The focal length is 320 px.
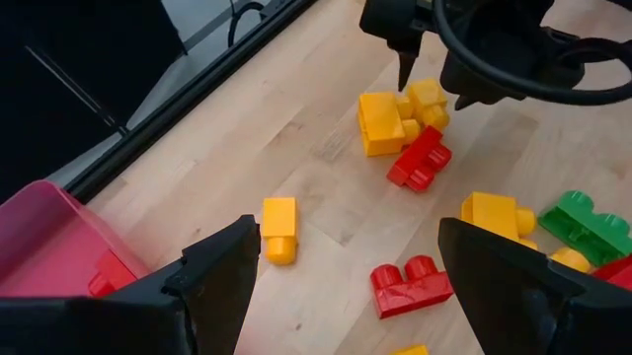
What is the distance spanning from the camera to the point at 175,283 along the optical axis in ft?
0.207

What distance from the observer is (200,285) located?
0.217 feet

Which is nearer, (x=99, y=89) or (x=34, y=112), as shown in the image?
(x=34, y=112)

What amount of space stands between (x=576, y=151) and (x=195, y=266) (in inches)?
16.39

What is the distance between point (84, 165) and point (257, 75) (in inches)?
52.39

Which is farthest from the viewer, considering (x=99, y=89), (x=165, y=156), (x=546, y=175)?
(x=99, y=89)

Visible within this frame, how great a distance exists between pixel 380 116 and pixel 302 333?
0.227m

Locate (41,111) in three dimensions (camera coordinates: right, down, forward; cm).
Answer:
(-101.9, -25.4, 116.5)

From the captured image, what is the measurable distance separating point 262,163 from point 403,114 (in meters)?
0.166

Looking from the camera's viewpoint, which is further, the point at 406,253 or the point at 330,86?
the point at 330,86

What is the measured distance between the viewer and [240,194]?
0.345 meters

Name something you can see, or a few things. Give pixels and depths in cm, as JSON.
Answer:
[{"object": "single yellow block", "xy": [278, 227], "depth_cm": 29.4}, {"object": "red two-stud block", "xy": [410, 287], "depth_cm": 26.5}]

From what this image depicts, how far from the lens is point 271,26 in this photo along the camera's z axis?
43.9 centimetres

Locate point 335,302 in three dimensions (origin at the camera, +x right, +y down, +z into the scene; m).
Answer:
(0.015, 0.111, 0.291)

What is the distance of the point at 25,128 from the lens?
45.84 inches

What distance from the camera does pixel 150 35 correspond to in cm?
143.2

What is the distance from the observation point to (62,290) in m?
0.307

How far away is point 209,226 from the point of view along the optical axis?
13.05 inches
